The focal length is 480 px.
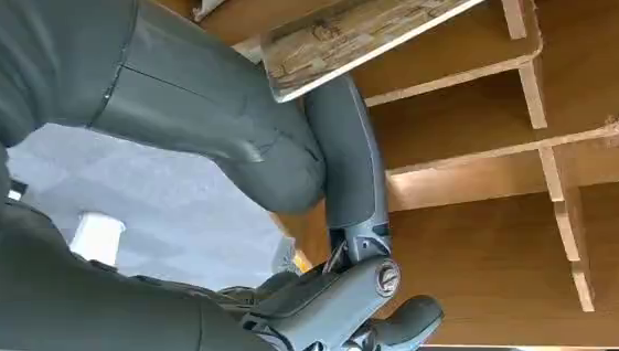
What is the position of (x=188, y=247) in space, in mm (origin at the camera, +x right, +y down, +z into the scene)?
(-787, 476, 3165)

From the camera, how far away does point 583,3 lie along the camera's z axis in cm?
13.8

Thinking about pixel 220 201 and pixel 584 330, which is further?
pixel 220 201

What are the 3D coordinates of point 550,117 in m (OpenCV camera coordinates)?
(0.066, -0.016, 0.128)

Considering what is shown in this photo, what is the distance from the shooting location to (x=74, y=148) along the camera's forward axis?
2.153 m

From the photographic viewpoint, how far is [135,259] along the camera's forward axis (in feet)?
11.243

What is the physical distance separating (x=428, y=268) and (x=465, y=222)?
2.7 centimetres

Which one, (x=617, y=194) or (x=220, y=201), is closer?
(x=617, y=194)

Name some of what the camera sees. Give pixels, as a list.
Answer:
- thin brown card (402, 12)

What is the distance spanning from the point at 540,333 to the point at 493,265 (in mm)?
34

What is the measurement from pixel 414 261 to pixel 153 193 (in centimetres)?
241.3

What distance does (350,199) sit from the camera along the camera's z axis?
0.126m

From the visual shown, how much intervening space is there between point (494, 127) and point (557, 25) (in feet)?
0.120

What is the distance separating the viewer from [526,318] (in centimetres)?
17.6

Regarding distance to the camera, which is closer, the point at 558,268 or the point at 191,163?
the point at 558,268

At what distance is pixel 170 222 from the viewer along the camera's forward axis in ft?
9.249

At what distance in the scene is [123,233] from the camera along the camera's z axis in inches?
121.67

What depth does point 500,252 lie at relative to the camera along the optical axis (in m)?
0.195
